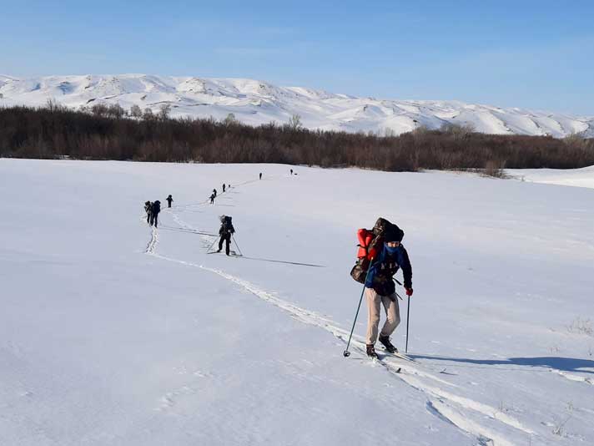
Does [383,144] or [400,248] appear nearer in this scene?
[400,248]

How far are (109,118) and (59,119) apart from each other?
24.2 feet

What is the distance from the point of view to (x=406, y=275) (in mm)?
5119

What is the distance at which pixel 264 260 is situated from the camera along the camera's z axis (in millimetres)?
12829

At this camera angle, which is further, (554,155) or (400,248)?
(554,155)

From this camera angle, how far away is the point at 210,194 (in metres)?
33.7

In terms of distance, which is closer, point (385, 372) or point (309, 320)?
point (385, 372)

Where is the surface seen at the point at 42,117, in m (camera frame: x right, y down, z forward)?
(-35.40, -14.66, 66.70)

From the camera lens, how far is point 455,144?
72.6 m

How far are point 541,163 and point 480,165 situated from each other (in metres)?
15.9

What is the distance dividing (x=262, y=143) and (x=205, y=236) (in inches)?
1968

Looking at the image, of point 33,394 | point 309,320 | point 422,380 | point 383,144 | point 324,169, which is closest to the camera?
point 33,394

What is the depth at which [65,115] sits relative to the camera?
69343mm

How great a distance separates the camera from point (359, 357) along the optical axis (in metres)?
5.09

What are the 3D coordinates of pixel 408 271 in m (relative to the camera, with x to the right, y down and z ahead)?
(1.17, 0.50, 5.08)

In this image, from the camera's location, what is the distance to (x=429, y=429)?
3.51 m

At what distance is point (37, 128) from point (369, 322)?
69.6 meters

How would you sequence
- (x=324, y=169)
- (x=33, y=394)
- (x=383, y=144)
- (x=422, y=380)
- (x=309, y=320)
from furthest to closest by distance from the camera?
(x=383, y=144) → (x=324, y=169) → (x=309, y=320) → (x=422, y=380) → (x=33, y=394)

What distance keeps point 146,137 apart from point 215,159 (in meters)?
14.1

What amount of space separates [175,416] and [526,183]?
52.0 m

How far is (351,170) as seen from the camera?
57.4 meters

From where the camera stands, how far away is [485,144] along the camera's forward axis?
75440 mm

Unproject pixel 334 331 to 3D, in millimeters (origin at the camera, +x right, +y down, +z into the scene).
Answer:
(476, 1353, 6043)
